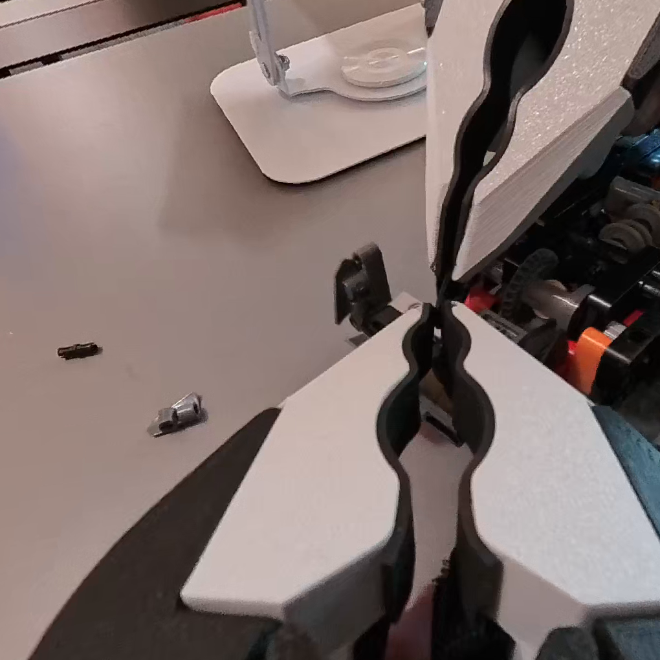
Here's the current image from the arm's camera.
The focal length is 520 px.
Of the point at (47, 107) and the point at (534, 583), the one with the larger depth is the point at (47, 107).
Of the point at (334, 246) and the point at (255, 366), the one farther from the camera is the point at (334, 246).
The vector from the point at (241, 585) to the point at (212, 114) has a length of 38.4 centimeters.
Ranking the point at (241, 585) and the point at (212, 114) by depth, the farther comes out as the point at (212, 114).
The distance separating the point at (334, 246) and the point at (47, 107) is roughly 29.1 centimeters.
